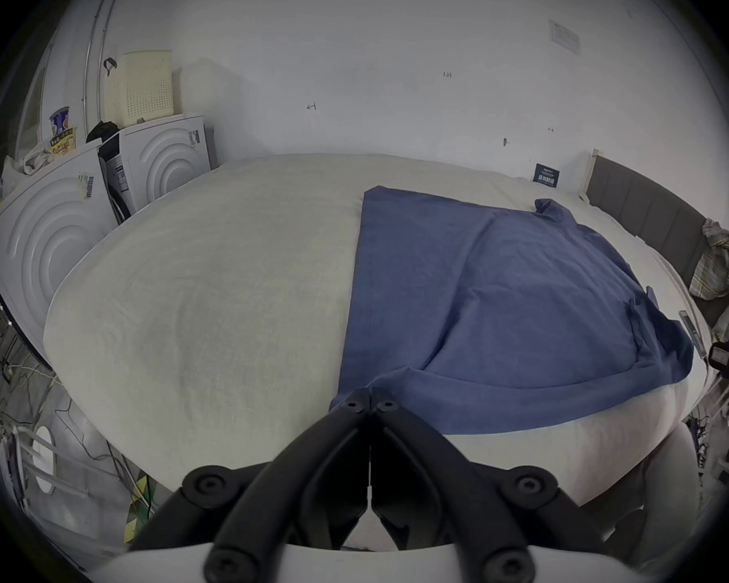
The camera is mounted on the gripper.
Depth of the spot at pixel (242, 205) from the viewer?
416mm
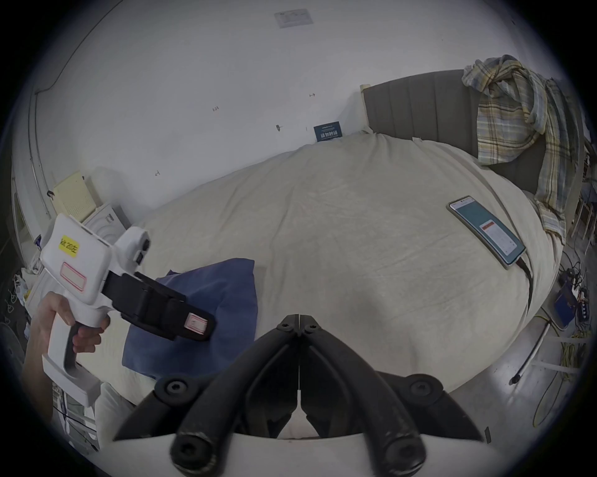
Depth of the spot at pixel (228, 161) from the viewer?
1066mm
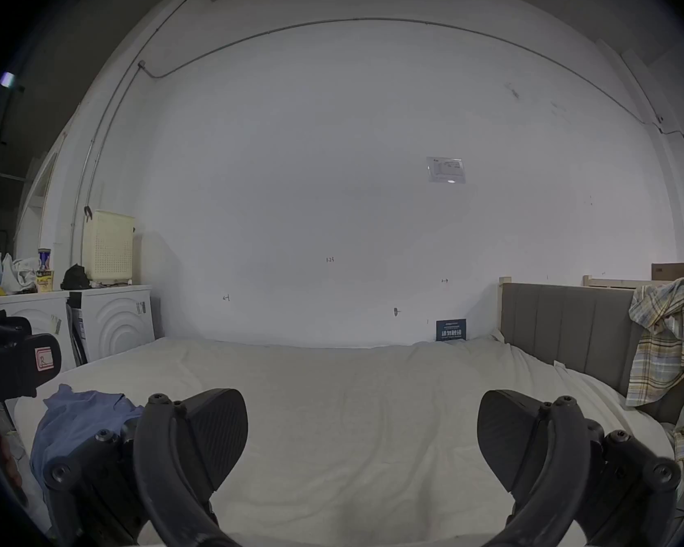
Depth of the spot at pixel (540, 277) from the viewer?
1065mm
